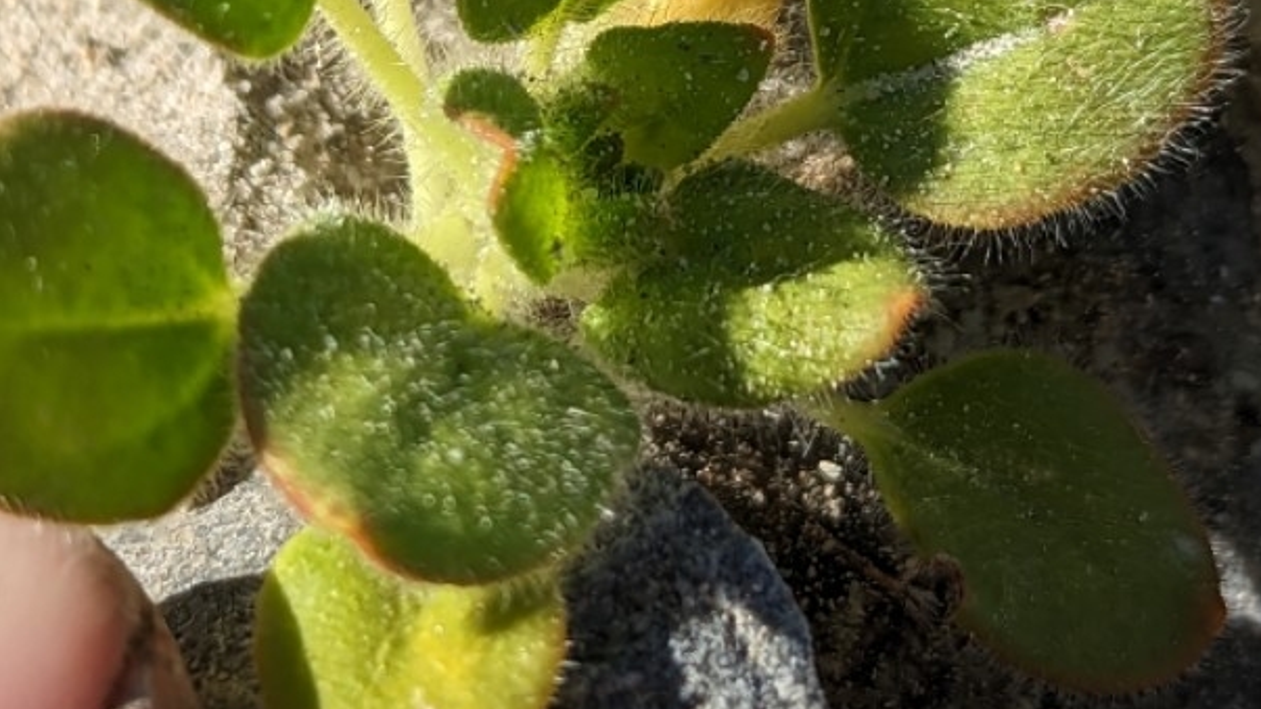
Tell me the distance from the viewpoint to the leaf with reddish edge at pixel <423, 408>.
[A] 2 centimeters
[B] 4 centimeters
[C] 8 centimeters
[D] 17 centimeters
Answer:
C
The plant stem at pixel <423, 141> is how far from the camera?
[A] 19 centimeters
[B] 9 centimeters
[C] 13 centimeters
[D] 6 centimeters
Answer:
B
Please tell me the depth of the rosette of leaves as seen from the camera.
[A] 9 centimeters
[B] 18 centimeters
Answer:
A
